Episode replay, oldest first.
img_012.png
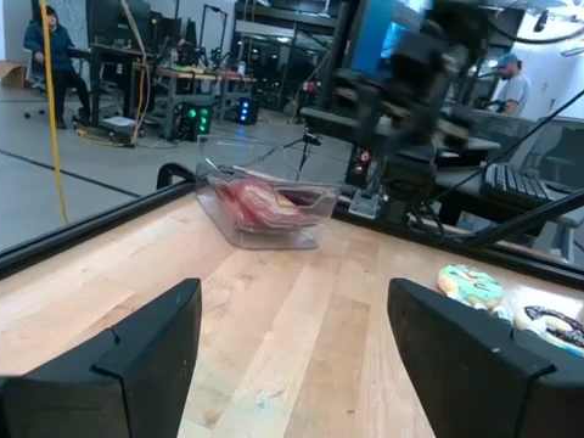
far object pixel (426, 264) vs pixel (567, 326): pixel (426, 264)
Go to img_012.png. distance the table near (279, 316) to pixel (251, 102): 526.2 centimetres
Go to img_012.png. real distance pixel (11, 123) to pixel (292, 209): 476.0 centimetres
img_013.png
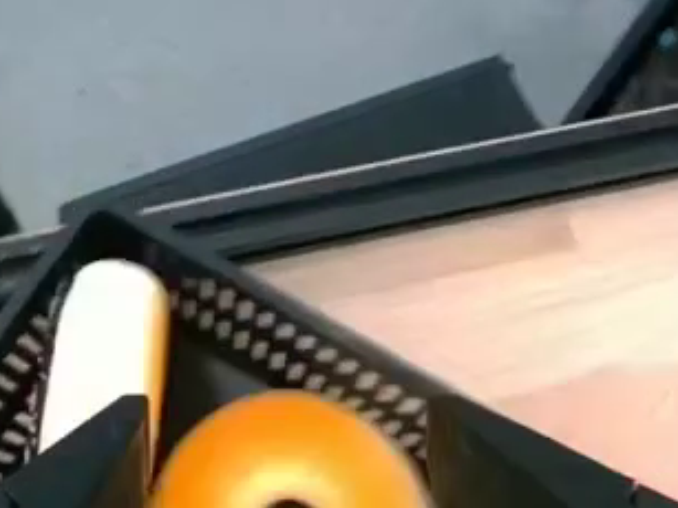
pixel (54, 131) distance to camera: 122.7 centimetres
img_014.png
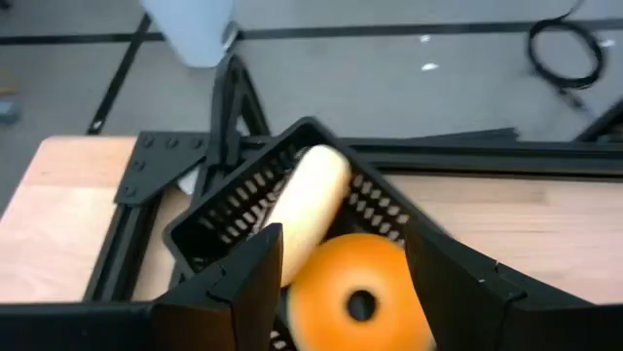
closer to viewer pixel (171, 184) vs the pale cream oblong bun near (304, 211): the pale cream oblong bun near (304, 211)
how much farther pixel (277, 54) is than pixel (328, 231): 130.6 centimetres
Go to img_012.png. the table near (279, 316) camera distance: 41.6 centimetres
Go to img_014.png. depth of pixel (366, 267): 17.2 centimetres
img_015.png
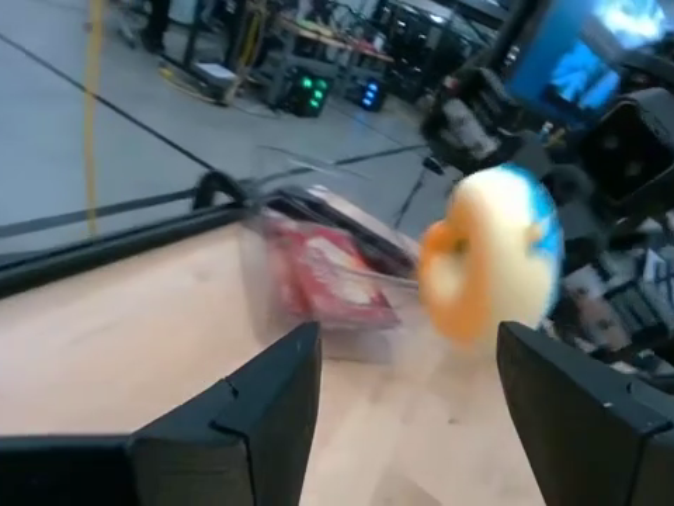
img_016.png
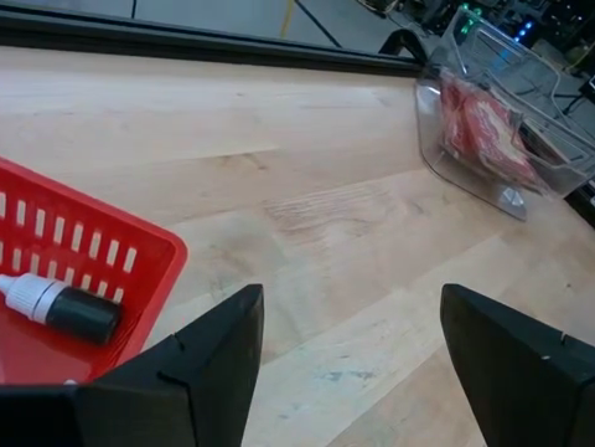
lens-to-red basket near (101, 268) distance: 16.5 centimetres
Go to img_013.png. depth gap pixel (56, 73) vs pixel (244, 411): 106.3 centimetres
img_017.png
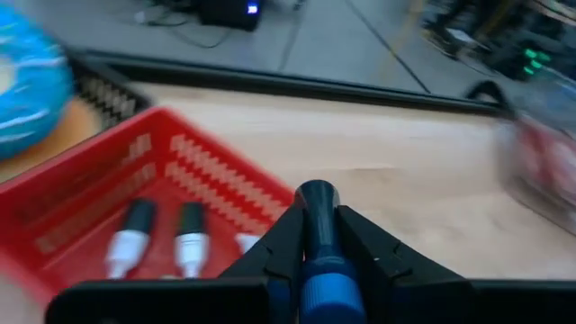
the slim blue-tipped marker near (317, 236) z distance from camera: 8.8 centimetres
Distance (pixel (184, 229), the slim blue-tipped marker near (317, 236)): 12.5 centimetres
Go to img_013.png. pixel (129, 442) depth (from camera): 8.4 centimetres
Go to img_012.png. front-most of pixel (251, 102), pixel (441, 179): pixel (441, 179)
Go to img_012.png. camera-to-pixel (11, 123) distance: 406.5 centimetres
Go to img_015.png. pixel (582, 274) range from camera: 24.0 centimetres
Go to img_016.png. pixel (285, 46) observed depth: 41.2 centimetres
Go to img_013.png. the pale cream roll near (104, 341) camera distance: 16.3 centimetres
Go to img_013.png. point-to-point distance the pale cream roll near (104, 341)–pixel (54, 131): 118.1 centimetres
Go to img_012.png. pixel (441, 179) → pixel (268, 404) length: 88.0 centimetres
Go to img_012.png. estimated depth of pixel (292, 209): 59.4 centimetres
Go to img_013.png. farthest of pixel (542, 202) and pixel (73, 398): pixel (542, 202)
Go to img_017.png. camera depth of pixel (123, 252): 16.3 centimetres
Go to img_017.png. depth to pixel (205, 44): 203.7 centimetres
